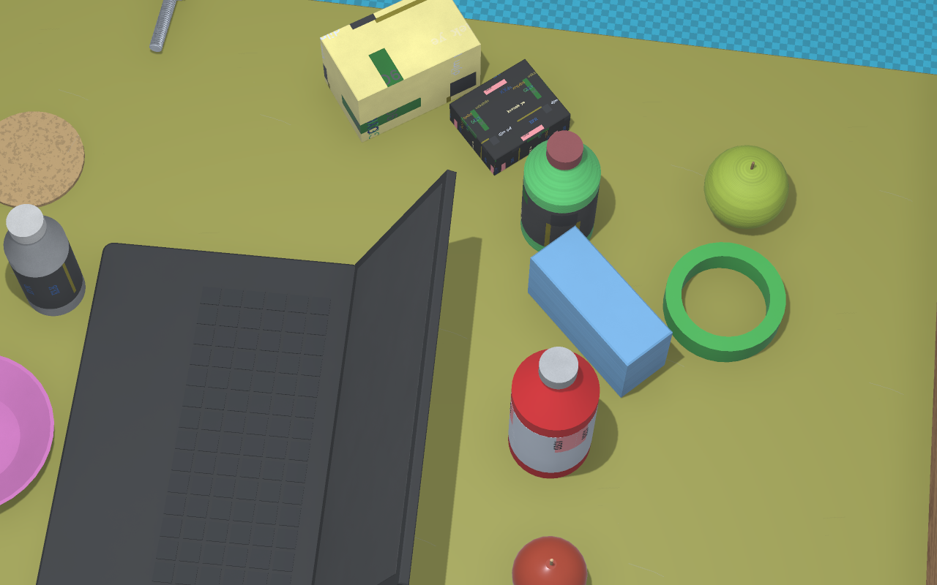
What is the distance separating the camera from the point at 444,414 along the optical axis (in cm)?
161.5

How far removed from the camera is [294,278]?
1.655 metres

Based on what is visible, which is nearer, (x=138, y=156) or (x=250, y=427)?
(x=250, y=427)

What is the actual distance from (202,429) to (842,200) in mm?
598

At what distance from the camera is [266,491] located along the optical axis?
61.91 inches

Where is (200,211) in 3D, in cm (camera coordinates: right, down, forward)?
(-23.7, -7.2, 169.5)

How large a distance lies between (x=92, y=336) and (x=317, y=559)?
280 mm

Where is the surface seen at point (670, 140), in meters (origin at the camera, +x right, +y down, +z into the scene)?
(0.182, -0.138, 1.728)

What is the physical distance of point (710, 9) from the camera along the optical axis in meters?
2.659

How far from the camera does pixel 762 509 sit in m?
1.582

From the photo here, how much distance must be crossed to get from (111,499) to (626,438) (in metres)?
0.429

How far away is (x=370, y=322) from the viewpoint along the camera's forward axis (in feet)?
5.159

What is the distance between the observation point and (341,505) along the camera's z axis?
151.8 cm

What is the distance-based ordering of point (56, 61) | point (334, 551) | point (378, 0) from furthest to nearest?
point (378, 0)
point (56, 61)
point (334, 551)

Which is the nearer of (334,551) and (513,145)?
(334,551)

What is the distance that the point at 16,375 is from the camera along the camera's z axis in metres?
1.608

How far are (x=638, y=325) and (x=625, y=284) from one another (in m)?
0.039

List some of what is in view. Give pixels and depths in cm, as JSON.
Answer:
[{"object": "bottle", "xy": [553, 412], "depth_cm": 148.1}, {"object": "bolt", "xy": [162, 25], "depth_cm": 175.4}]
